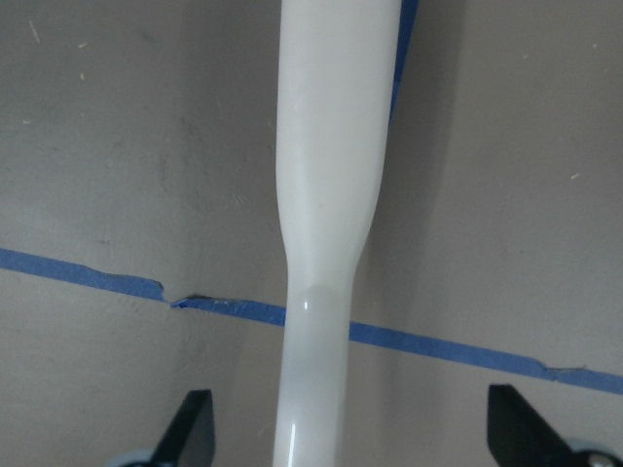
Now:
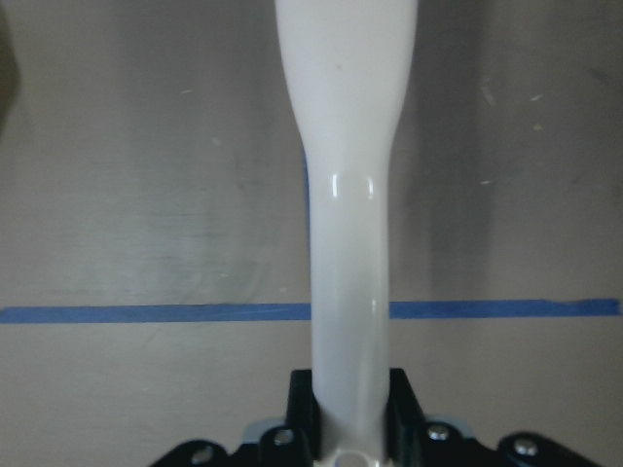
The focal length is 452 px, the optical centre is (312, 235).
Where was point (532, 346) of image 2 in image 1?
[82, 320]
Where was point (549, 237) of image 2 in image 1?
[100, 202]
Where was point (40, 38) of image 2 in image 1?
out of view
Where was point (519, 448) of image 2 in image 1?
on the gripper
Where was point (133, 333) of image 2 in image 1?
out of view
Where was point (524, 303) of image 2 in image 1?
[73, 268]
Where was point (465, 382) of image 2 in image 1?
[11, 347]
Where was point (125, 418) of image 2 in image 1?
out of view
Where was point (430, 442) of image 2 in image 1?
on the gripper
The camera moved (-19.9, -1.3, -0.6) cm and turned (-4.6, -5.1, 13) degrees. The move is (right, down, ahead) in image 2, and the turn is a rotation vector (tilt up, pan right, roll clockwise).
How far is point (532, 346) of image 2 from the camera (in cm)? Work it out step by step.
Same point in image 1: (82, 320)
Lens distortion: small
With the camera's turn undone = (82, 320) rotated by (4.6, 5.1, -13) degrees = (153, 323)
Parallax in x = 153 − 532 = -379 px
Pixels from centre = 153 − 312 = -159 px
Depth = (focal length × move right − pixels from centre × move ahead) / parallax = (452 × (-19.9) − (-159) × (-0.6)) / (-379) = (-8994.8 − 95.4) / (-379) = -9090.2 / (-379) = 24.0 cm
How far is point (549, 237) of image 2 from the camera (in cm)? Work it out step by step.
Same point in image 1: (100, 202)
Lens distortion: small
With the camera's turn undone = (100, 202) rotated by (4.6, 5.1, -13) degrees = (140, 210)
Parallax in x = 140 − 549 = -409 px
Pixels from centre = 140 − 312 = -172 px
Depth = (focal length × move right − pixels from centre × move ahead) / parallax = (452 × (-19.9) − (-172) × (-0.6)) / (-409) = (-8994.8 − 103.2) / (-409) = -9098 / (-409) = 22.2 cm
